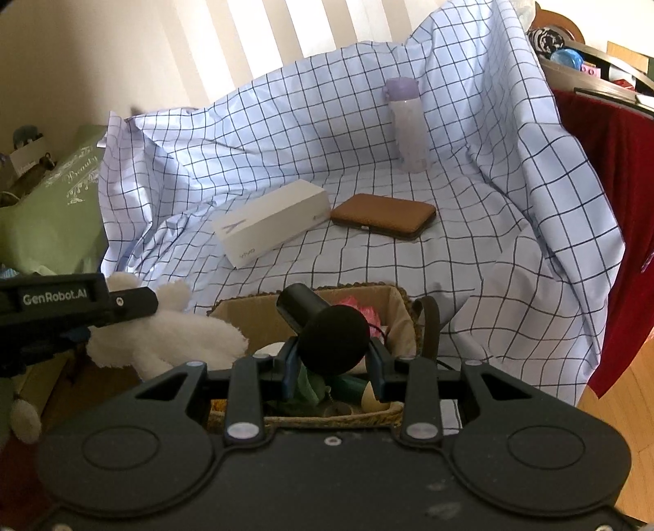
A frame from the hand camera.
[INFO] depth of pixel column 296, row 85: 56 cm.
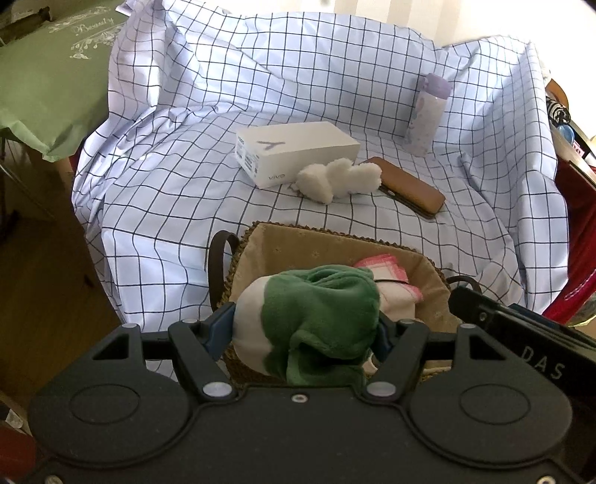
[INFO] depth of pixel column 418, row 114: 50 cm.
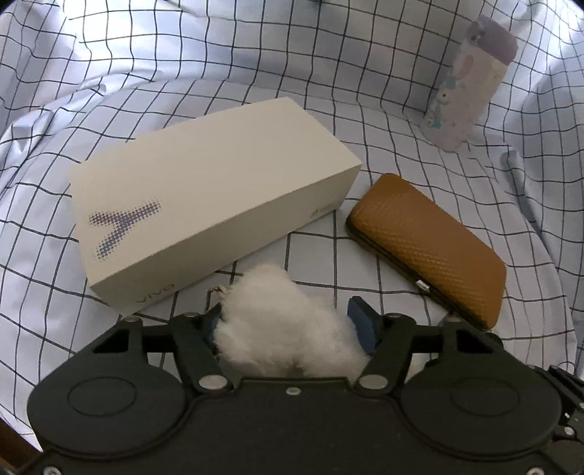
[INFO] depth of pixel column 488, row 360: 6 cm.
